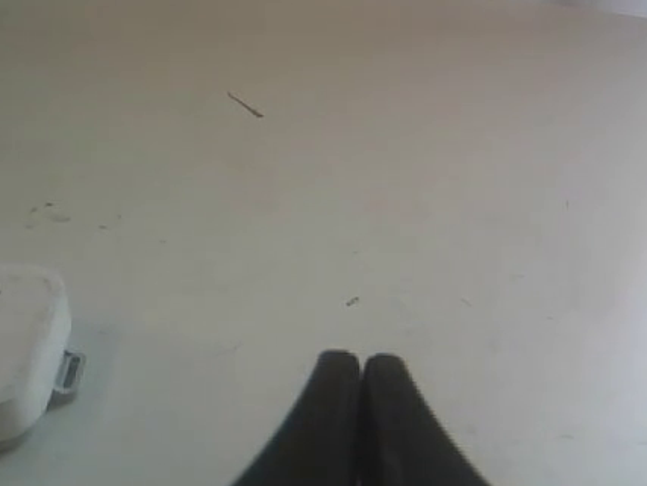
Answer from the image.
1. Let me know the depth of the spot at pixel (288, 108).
18 inches
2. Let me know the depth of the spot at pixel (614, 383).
12 inches
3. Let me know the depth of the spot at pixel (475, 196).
16 inches
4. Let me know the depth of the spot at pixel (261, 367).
12 inches
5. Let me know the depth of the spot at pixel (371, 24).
22 inches
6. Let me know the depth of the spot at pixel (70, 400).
11 inches
